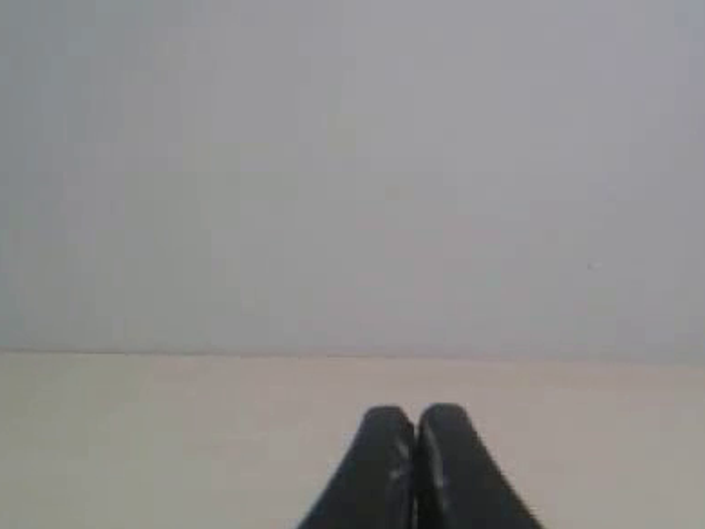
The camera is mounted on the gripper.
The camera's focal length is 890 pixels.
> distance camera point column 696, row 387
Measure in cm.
65.8 centimetres
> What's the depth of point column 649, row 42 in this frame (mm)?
609 millimetres
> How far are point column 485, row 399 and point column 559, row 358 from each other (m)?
0.091 metres
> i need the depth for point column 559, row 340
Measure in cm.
69.7 centimetres
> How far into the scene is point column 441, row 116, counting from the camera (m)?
0.644 metres
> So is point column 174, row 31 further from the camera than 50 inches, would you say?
No
